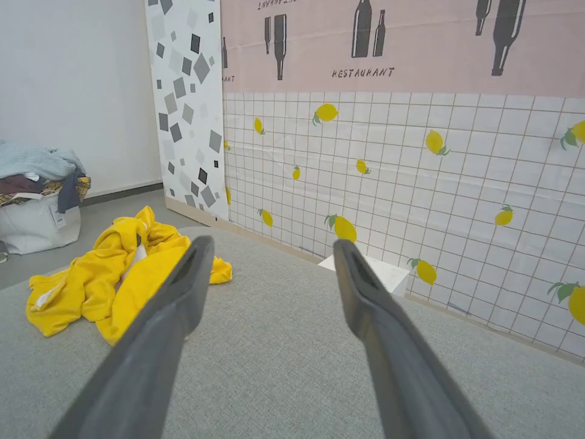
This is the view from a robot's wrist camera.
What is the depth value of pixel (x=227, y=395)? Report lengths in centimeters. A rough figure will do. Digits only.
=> 24
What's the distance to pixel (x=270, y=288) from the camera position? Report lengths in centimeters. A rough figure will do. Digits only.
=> 39
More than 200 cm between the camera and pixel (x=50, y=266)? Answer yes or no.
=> no
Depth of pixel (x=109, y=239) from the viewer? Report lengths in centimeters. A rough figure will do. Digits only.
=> 35
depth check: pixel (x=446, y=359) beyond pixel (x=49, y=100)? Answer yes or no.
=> no
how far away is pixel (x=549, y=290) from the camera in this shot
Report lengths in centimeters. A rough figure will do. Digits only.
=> 71
